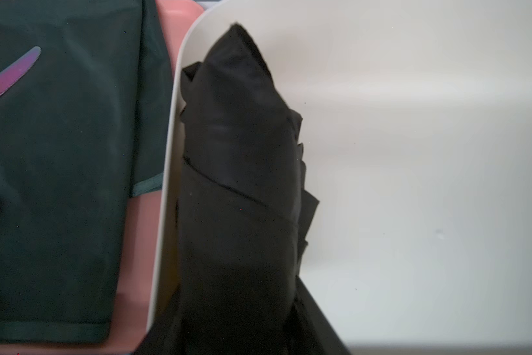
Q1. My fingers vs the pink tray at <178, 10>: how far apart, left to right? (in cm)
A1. 6.3cm to the left

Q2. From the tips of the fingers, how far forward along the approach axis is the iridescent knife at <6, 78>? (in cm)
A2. around 13.6cm

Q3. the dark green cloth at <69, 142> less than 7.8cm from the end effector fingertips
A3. no

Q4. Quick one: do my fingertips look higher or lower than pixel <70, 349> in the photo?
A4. higher

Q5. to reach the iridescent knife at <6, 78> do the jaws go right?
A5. no

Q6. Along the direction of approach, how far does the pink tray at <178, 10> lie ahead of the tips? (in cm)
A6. around 19.6cm

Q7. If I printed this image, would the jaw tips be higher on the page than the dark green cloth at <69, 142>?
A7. no

